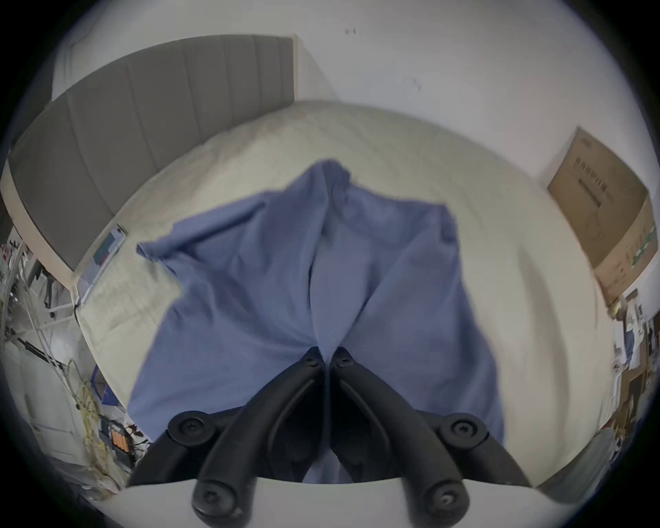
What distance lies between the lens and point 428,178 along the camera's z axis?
0.33m

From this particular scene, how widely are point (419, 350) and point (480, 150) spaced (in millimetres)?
959

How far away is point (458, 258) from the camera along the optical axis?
0.21 m

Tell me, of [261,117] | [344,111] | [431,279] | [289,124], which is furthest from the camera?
[344,111]

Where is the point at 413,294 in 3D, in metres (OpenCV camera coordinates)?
(0.080, 0.029, 0.176)

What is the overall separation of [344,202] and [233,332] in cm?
20.0

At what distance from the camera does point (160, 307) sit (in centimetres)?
15.8

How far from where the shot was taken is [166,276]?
0.18 meters

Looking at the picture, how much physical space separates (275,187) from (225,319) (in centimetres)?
21.7

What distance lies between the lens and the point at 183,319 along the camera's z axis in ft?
0.48

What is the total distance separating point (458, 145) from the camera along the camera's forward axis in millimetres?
549

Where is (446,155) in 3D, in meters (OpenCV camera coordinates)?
(0.334, -0.313, 0.440)

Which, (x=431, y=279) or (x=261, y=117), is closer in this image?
(x=431, y=279)

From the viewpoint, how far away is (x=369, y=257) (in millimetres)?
198

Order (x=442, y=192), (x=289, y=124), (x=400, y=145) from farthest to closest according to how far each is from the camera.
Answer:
1. (x=289, y=124)
2. (x=400, y=145)
3. (x=442, y=192)

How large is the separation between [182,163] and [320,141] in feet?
1.20

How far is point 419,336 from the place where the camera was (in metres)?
0.16

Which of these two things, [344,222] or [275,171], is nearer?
[344,222]

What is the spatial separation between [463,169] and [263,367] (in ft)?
1.93

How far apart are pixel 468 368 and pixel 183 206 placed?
443 millimetres

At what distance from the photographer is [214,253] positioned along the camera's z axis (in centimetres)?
19.1

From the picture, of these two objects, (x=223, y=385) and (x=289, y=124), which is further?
(x=289, y=124)

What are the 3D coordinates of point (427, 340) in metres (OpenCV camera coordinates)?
(0.088, 0.069, 0.156)
